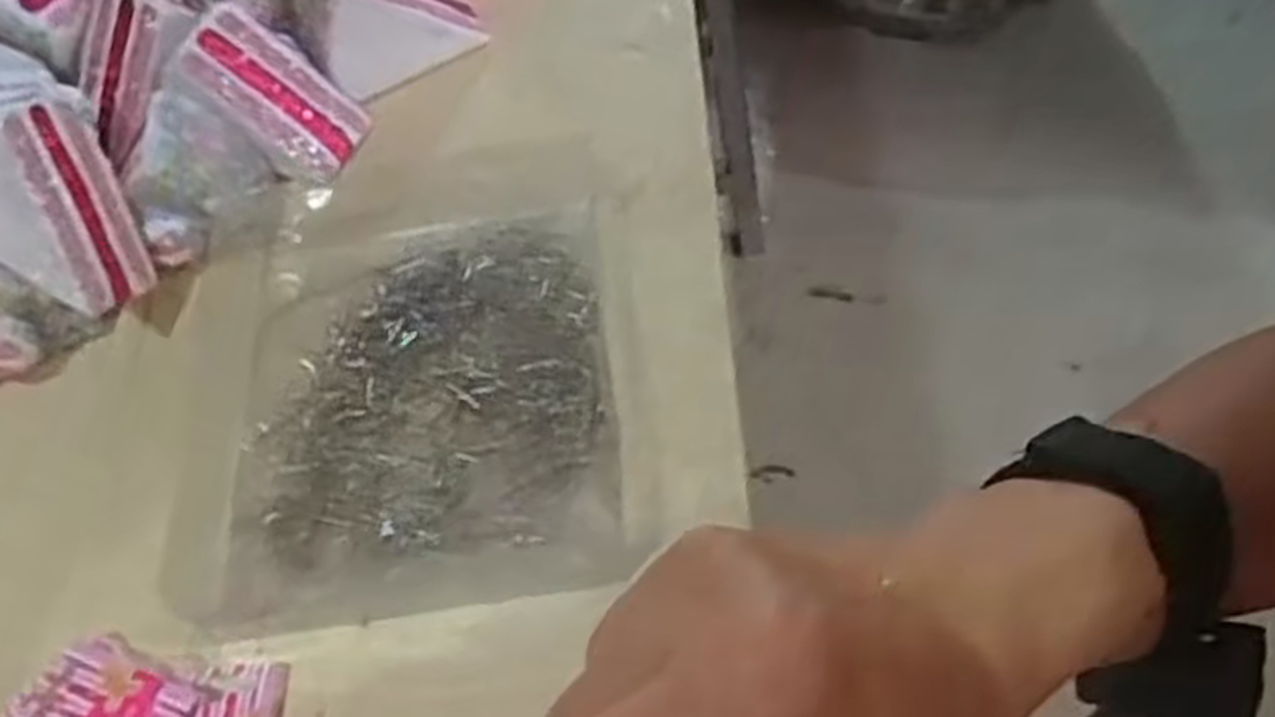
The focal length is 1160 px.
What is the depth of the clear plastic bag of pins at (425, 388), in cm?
52.1
